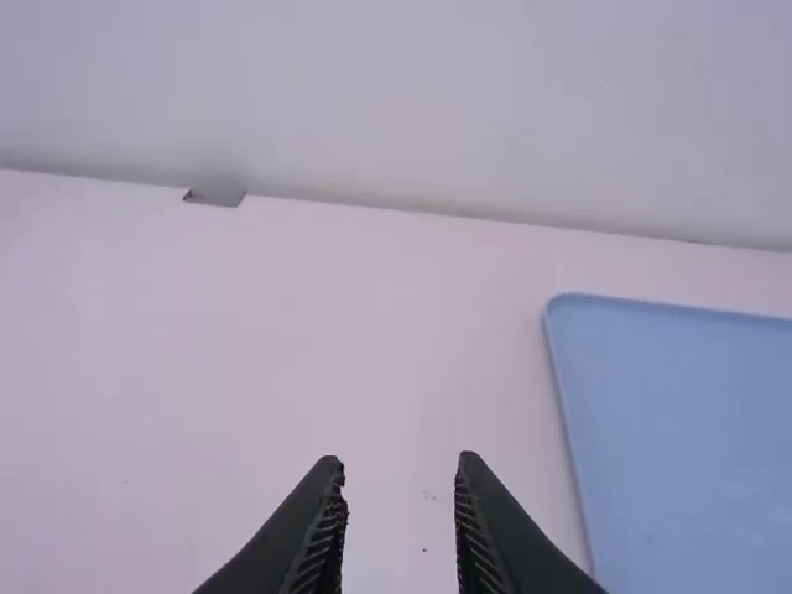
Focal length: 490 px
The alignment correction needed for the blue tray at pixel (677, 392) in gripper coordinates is 22.2 cm to the right and 16.0 cm down.
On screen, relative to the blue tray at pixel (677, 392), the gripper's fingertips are lower.
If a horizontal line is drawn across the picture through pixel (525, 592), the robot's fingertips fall above it.
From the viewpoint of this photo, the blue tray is 38.5 cm away.
